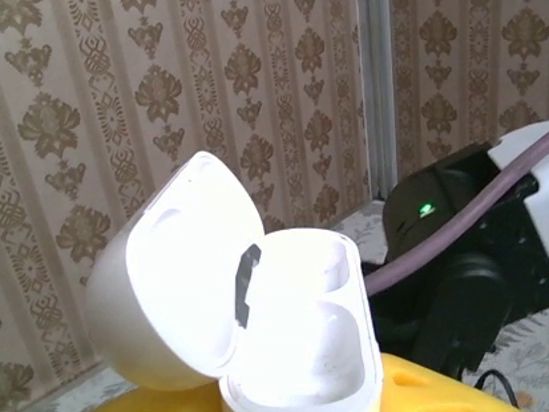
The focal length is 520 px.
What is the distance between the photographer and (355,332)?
0.07 meters

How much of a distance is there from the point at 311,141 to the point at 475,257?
68.2 centimetres

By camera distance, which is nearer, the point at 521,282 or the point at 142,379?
the point at 142,379

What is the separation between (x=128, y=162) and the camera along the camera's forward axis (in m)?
0.65

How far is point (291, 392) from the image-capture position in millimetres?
68

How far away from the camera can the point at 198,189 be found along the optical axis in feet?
0.30

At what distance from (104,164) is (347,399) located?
2.006 ft

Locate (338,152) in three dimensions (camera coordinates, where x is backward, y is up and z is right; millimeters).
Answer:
(-928, 97, 115)

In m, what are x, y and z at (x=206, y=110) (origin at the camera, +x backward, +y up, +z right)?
(-0.716, 0.132, -0.093)

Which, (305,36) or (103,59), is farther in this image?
(305,36)

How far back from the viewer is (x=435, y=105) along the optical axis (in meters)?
0.88

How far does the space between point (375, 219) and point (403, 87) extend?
0.24 metres

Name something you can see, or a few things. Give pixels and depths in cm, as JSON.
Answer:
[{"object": "case", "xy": [306, 394], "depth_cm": 6.8}]

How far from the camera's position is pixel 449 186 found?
236 mm

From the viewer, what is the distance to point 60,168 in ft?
1.96

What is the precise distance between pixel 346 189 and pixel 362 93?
0.586 ft

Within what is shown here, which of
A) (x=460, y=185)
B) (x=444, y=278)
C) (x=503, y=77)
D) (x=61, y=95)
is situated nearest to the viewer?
(x=444, y=278)

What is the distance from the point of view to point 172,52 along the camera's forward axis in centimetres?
65.9
